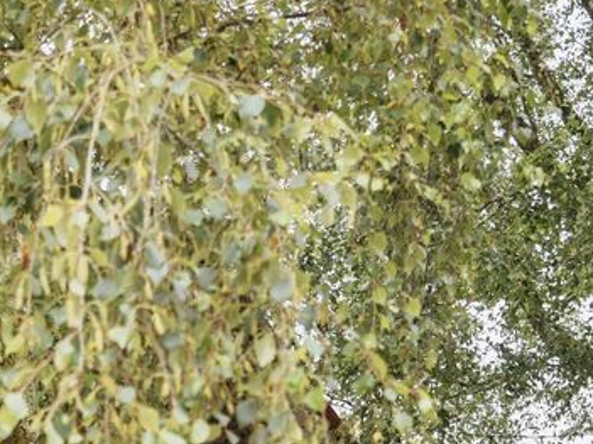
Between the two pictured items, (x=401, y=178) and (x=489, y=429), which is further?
(x=489, y=429)

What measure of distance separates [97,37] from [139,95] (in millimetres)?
1134

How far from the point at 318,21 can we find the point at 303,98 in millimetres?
1157

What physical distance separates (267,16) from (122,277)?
2746 millimetres

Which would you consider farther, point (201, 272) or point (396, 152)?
point (396, 152)

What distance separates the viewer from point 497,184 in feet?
42.8

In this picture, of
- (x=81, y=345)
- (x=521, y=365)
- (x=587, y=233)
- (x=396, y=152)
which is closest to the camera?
(x=81, y=345)

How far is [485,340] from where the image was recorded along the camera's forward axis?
50.5ft

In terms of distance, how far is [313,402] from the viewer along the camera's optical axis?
12.2 feet

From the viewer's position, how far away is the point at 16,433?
22.3 ft

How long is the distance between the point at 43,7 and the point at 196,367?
200cm

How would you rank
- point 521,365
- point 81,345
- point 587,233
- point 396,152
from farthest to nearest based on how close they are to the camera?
point 521,365
point 587,233
point 396,152
point 81,345

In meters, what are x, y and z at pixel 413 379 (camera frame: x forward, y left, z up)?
(5.79, -0.48, -0.65)

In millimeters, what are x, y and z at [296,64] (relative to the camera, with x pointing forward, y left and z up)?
(6171, 1, 688)

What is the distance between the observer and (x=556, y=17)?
15.1m

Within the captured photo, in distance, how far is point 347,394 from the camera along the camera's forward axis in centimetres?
1448

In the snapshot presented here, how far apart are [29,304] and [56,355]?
34 cm

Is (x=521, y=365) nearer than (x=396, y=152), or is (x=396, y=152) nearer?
(x=396, y=152)

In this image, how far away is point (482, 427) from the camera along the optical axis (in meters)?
15.4

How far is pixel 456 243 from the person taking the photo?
21.1 feet

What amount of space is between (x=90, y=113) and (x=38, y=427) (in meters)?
0.92

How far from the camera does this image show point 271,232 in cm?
392

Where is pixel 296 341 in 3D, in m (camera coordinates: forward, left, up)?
(4.20, 0.00, -0.36)
